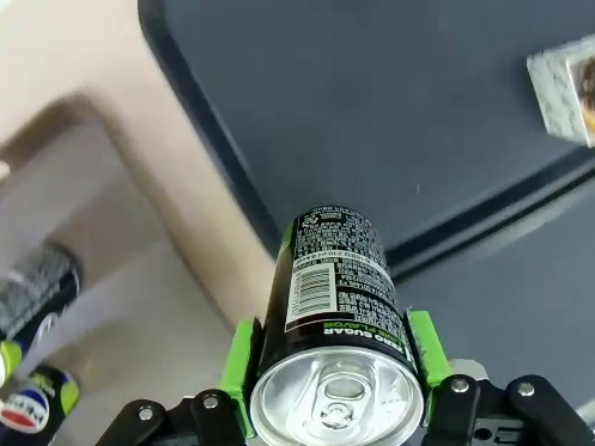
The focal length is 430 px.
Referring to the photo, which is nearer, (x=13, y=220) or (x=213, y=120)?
(x=213, y=120)

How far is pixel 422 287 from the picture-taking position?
30.6 cm

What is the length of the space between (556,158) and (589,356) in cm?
20.5

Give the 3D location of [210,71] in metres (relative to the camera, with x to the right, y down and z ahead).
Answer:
(-0.056, -0.095, 0.258)

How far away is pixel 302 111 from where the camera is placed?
26.6 centimetres

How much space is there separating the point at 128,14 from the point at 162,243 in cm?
15.9

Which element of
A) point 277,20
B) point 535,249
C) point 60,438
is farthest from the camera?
point 60,438

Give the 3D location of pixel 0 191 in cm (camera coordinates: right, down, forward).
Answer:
(-23.8, -2.3, 29.1)

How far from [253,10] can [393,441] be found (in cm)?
24.1

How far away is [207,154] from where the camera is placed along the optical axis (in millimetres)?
279

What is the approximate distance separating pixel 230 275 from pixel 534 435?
248 mm

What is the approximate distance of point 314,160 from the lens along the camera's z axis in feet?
0.91

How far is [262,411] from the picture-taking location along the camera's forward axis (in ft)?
0.38

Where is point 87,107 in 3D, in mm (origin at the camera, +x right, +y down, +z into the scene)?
(-142, -77, 263)

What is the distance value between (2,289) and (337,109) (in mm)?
243

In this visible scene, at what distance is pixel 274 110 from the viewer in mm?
266

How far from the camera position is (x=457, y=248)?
0.29m

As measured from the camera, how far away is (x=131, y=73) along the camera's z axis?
0.26 m

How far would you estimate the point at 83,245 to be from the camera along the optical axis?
30.2 centimetres

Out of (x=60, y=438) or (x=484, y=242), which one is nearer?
(x=484, y=242)

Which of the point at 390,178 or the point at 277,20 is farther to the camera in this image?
the point at 390,178

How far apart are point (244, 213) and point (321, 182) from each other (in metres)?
0.06

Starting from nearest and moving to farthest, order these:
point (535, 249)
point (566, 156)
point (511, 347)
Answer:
point (566, 156) → point (535, 249) → point (511, 347)
